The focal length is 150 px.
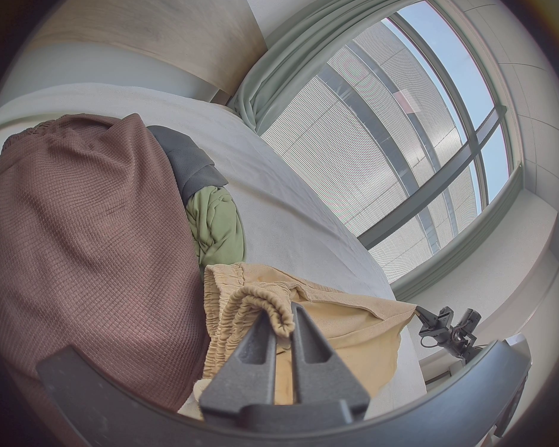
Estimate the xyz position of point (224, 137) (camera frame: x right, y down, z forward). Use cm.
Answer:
(-18.0, -28.0, 44.7)

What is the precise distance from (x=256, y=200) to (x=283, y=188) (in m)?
0.21

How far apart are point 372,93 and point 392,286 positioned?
74.71 inches

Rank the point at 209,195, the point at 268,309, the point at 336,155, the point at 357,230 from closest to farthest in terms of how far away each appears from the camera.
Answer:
1. the point at 268,309
2. the point at 209,195
3. the point at 336,155
4. the point at 357,230

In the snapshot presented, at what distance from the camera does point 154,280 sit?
8.9 centimetres

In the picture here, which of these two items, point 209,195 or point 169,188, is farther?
point 209,195

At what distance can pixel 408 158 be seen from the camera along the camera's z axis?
991mm

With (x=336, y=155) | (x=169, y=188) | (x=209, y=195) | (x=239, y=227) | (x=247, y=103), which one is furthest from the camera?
(x=336, y=155)

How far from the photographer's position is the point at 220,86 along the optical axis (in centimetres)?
64.0

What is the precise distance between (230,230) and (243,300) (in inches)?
4.40

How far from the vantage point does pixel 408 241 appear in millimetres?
1271

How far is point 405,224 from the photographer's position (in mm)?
1201

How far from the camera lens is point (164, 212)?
4.67 inches

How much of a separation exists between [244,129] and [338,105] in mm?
695

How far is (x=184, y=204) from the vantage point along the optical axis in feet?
0.49

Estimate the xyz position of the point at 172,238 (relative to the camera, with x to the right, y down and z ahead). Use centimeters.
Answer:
(-9.3, 1.3, 11.8)

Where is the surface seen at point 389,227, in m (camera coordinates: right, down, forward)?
(1.010, 0.035, 1.235)

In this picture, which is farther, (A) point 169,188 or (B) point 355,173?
(B) point 355,173

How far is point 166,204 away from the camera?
0.12 metres

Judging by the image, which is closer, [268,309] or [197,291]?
[268,309]

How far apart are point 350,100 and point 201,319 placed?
127.6 centimetres

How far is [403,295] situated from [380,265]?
612mm

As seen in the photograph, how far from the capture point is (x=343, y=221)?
4.367 feet
